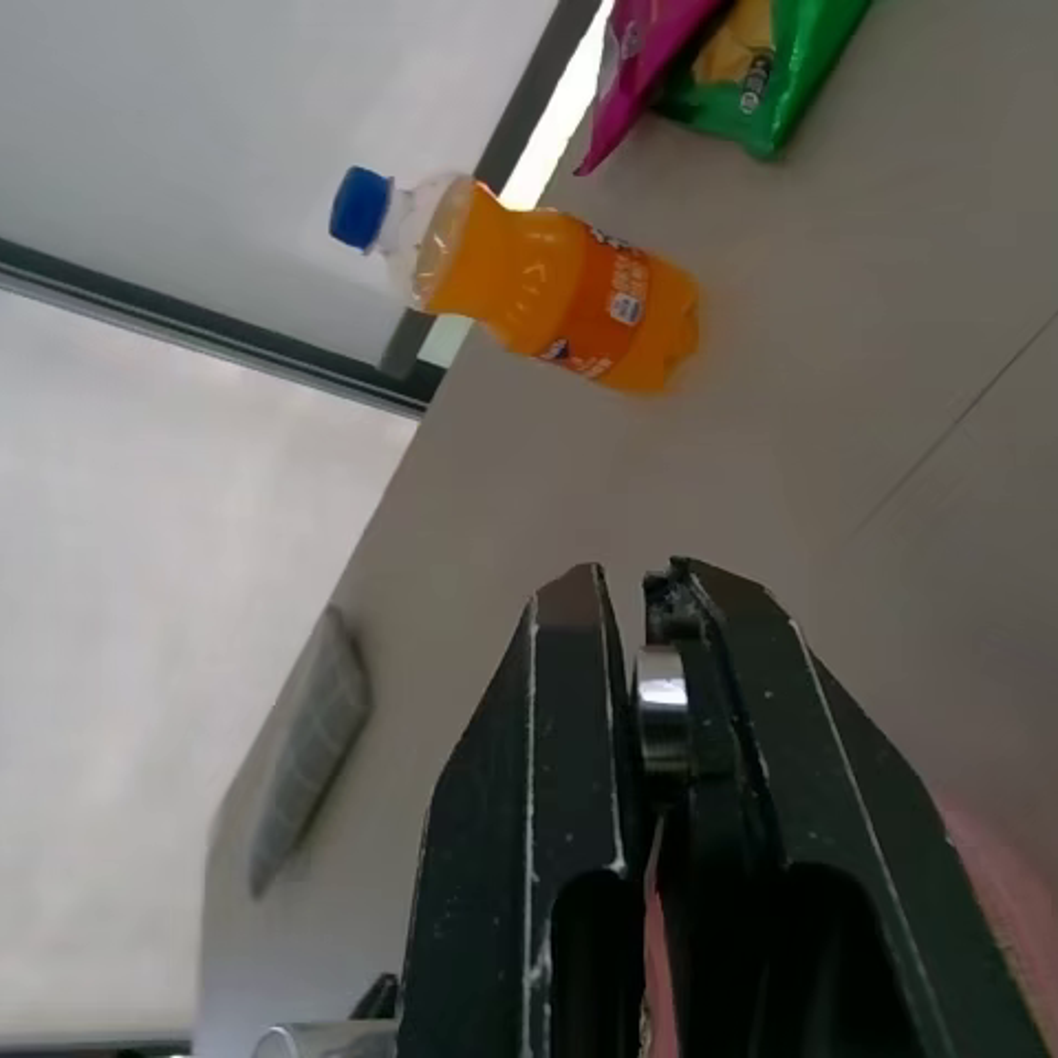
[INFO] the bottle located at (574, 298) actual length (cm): 16.3
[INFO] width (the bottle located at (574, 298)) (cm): 5.2
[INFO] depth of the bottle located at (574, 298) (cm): 36.0
